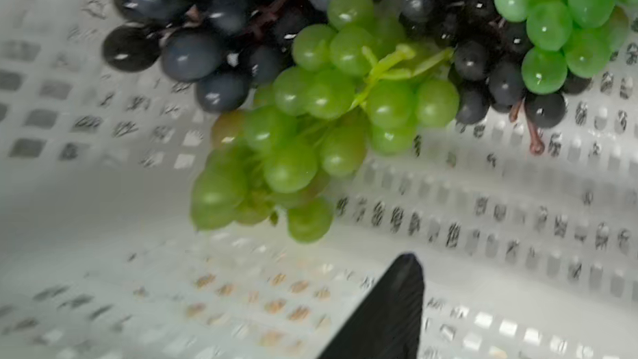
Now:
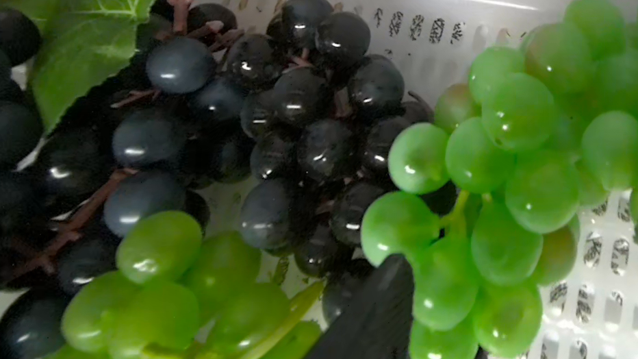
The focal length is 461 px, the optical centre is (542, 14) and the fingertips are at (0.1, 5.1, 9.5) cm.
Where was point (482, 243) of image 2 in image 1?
out of view
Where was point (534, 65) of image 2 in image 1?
out of view
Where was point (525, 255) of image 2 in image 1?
[601, 11]
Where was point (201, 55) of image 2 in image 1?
out of view
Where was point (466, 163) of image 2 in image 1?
out of view
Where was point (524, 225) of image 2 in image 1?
out of view
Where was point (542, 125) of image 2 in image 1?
out of view
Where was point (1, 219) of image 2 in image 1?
out of view
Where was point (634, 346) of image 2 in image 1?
out of view
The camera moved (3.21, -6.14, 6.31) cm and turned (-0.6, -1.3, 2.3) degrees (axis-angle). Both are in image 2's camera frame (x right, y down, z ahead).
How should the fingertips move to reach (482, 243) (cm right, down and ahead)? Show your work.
In image 1: out of view, so can't triangulate
Depth by eye ≈ 11.6 cm
Right of the camera ≈ -1.5 cm
Down from the camera ≈ 5.4 cm
Offset = (right, down, depth) - fingertips = (-1.5, 5.4, 11.6) - (0.1, 5.1, 9.5) = (-1.6, 0.3, 2.1) cm
Between the fingers? no
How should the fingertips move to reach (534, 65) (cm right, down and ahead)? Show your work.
In image 1: out of view, so can't triangulate
Depth by eye ≈ 12.3 cm
Right of the camera = (x - centre x) * depth / focal length = (534 - 542) * 12.3 / 461 = -0.2 cm
Down from the camera = (y - centre y) * depth / focal length = (65 - 14) * 12.3 / 461 = 1.4 cm
Offset = (right, down, depth) - fingertips = (-0.2, 1.4, 12.3) - (0.1, 5.1, 9.5) = (-0.3, -3.7, 2.8) cm
Between the fingers? no
